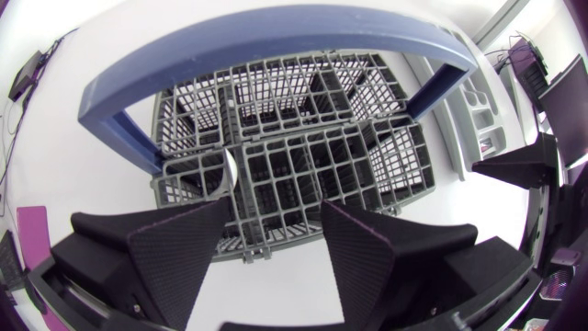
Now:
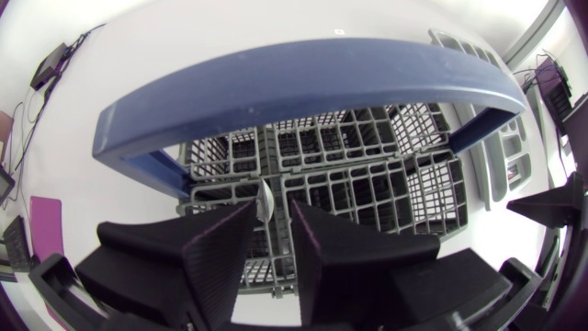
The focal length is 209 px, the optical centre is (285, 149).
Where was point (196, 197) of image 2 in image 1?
[167, 171]
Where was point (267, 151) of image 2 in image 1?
[230, 127]
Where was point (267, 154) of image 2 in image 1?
[230, 130]
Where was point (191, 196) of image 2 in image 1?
[163, 170]
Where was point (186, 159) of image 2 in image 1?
[157, 139]
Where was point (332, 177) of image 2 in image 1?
[290, 143]
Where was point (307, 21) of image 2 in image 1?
hidden
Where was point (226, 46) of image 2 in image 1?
hidden
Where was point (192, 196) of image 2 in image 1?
[164, 170]
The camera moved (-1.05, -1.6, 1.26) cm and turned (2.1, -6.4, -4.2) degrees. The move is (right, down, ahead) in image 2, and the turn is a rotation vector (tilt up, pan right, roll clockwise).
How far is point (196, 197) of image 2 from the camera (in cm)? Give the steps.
Same point in image 1: (167, 171)
Lens distortion: too large to triangulate
Estimated depth ~ 12.5 cm
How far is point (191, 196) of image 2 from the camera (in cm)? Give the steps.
Same point in image 1: (163, 170)
Lens distortion: too large to triangulate
Estimated depth ~ 12.1 cm
